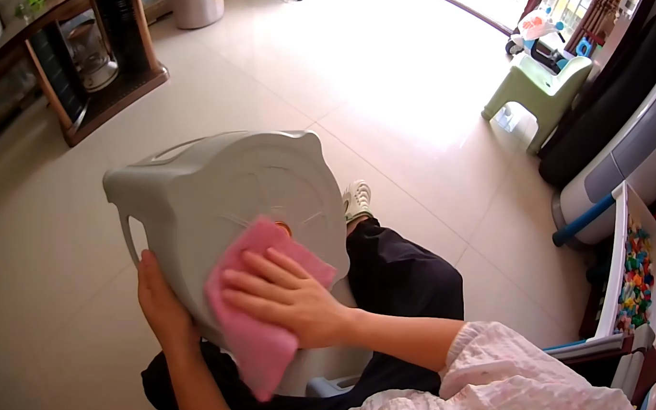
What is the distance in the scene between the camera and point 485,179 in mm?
1154

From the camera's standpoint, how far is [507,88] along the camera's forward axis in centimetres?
117.2

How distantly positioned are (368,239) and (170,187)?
2.049 ft

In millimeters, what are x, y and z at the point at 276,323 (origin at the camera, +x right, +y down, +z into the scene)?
(-52, 121, 282)

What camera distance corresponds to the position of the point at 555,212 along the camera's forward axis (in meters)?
1.084

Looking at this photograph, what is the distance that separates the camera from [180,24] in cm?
142.3

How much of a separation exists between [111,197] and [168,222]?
208 mm

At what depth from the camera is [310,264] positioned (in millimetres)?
361

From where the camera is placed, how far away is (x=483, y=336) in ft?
0.991

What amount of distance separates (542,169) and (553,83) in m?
0.450

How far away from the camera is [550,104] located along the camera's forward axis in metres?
1.065

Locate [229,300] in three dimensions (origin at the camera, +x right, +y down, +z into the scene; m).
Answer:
(-0.094, 0.094, 0.265)

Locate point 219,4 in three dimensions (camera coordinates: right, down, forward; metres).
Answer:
(-0.671, -1.213, 1.416)

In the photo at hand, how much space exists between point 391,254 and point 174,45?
163.1 centimetres

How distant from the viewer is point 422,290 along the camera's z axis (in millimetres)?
584

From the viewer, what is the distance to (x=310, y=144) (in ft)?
1.176
